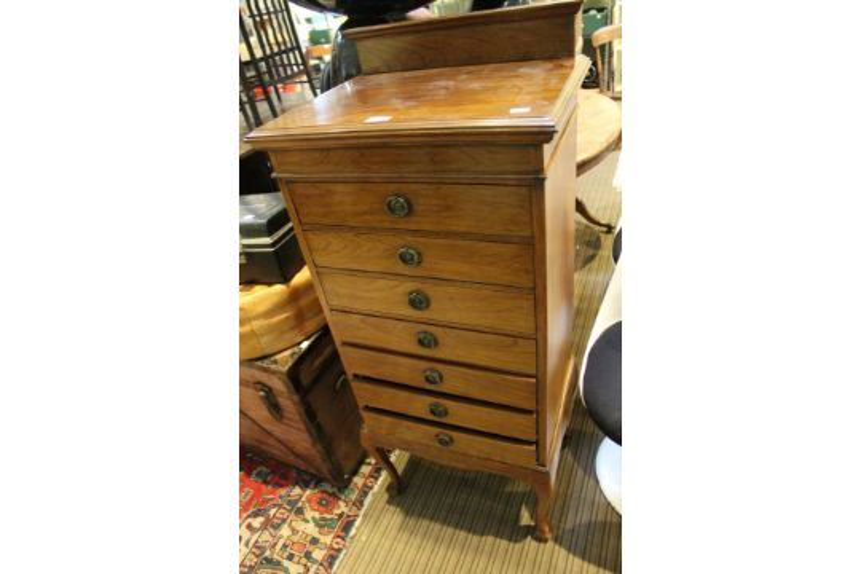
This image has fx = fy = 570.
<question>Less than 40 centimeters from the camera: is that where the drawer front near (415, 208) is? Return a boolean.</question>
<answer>False</answer>
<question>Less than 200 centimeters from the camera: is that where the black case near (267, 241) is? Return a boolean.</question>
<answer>True</answer>
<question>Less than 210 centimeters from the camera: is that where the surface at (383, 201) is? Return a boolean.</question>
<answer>True</answer>
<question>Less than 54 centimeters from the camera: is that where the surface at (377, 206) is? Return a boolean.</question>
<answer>False</answer>
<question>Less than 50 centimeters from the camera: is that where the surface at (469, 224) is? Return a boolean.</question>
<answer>False</answer>
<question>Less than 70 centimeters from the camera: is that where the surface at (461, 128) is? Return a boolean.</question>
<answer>False</answer>
